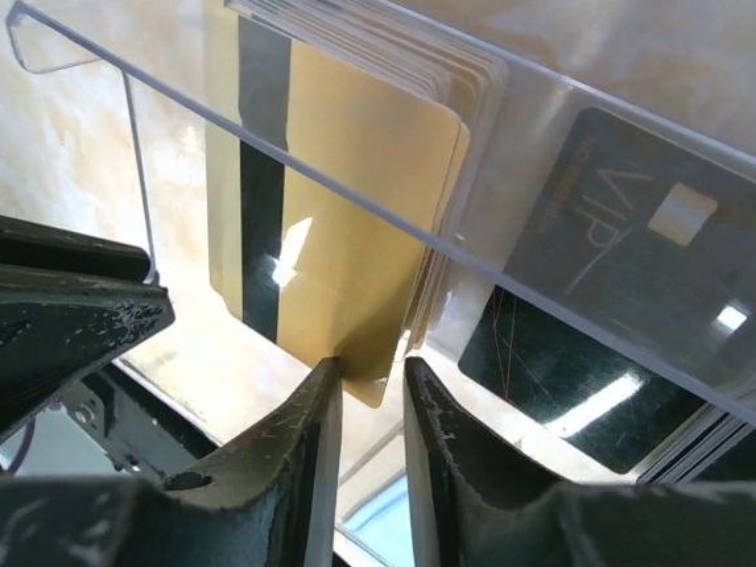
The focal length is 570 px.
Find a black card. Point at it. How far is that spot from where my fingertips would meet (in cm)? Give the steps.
Where the fingertips would meet: at (373, 366), depth: about 14.9 cm
Black card: at (665, 247), depth: about 11.3 cm
Forward = object depth - fingertip depth = 11.3 - 14.9 = -3.6 cm
Right of the fingertips: about 5.9 cm
Down from the fingertips: about -2.8 cm
Straight-line distance = sqrt(forward^2 + right^2 + down^2) = sqrt((-3.6)^2 + 5.9^2 + (-2.8)^2) = 7.5 cm
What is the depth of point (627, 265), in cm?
11.8
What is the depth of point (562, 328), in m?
0.140
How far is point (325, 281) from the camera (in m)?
0.131
